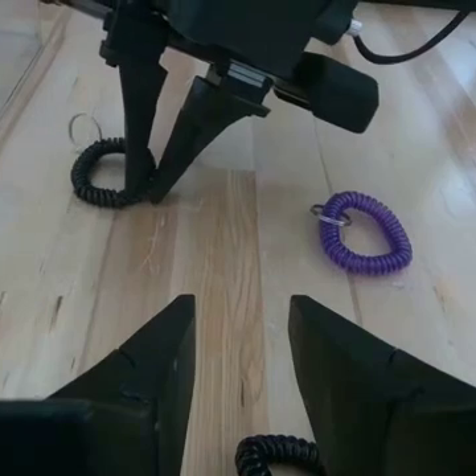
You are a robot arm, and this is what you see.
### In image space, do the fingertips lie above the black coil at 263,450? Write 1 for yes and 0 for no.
1.

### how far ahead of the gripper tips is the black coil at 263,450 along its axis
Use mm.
Approx. 20 millimeters.

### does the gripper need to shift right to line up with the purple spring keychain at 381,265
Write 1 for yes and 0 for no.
1

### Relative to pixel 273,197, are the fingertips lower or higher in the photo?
Lower.

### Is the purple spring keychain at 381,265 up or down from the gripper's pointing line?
Down.

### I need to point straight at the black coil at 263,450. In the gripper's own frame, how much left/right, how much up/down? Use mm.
Right 10 millimeters, down 65 millimeters.

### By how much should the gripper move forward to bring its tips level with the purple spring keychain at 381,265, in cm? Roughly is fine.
Approx. 10 centimeters.

